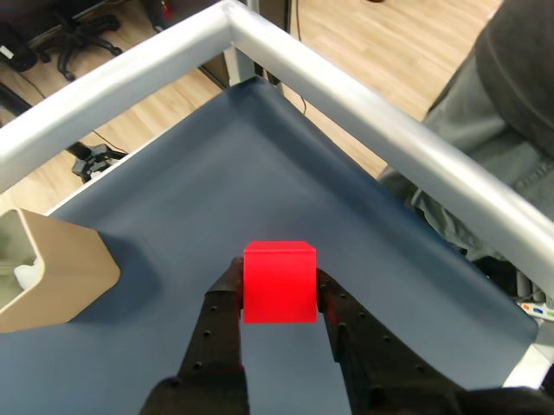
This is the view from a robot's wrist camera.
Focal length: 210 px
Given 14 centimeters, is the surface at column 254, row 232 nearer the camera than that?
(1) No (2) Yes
(1) No
